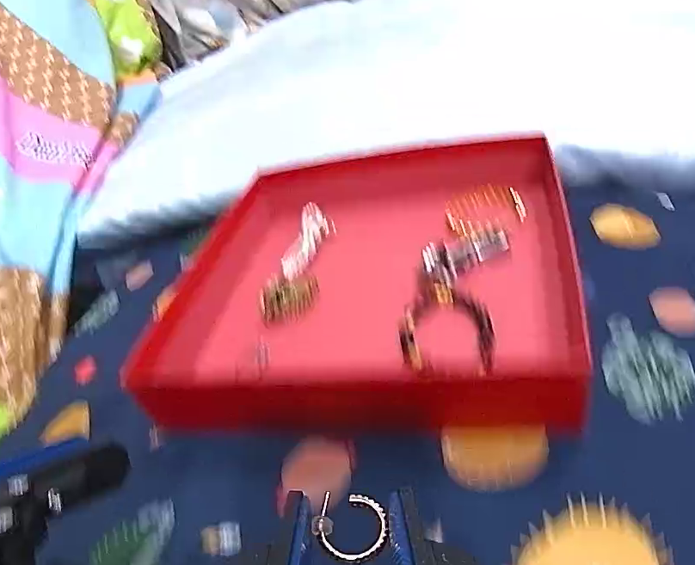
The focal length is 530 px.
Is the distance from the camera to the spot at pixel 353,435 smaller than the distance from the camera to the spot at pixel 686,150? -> yes
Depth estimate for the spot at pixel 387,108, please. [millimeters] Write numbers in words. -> five hundred nineteen millimetres
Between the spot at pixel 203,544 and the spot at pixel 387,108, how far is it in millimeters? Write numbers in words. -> four hundred thirty-two millimetres
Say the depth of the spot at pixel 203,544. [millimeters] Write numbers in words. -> two hundred thirty millimetres
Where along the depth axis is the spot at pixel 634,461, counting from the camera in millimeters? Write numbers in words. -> two hundred three millimetres
